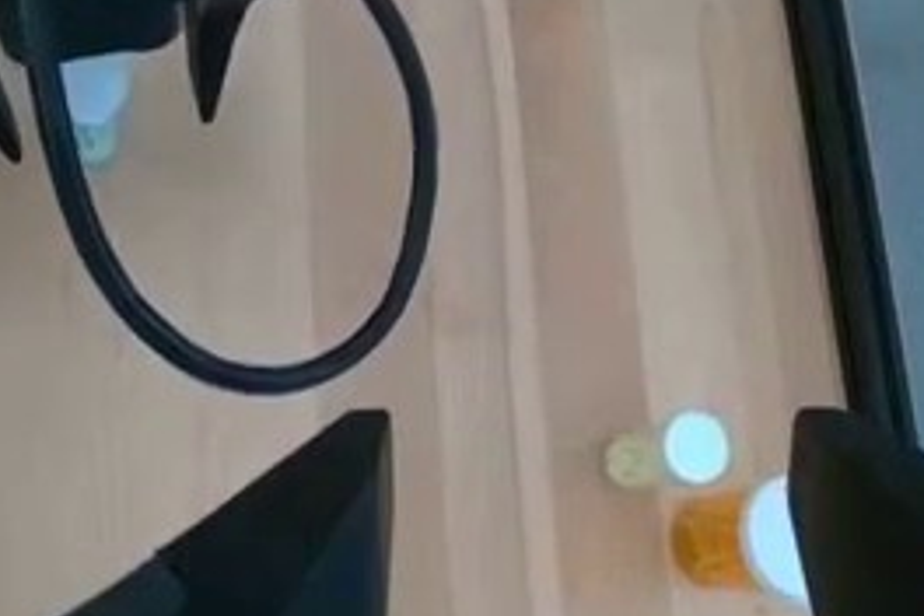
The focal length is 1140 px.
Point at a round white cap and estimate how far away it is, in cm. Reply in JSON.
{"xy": [761, 533], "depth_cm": 41.4}
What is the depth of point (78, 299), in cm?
42.4
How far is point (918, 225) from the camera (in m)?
1.61
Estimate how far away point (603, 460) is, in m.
0.47
